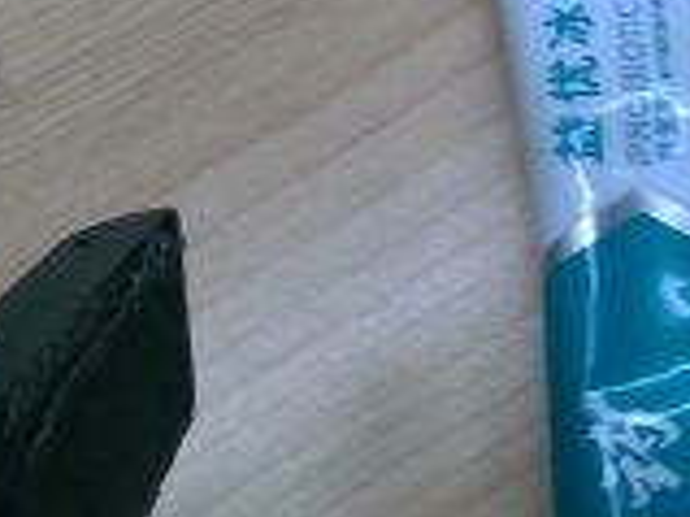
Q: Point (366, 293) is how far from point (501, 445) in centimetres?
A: 3.4 centimetres
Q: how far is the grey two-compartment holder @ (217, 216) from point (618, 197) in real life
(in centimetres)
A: No grey two-compartment holder in this image
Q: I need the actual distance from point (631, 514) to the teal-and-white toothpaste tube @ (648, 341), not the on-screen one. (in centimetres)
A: 2.4 centimetres
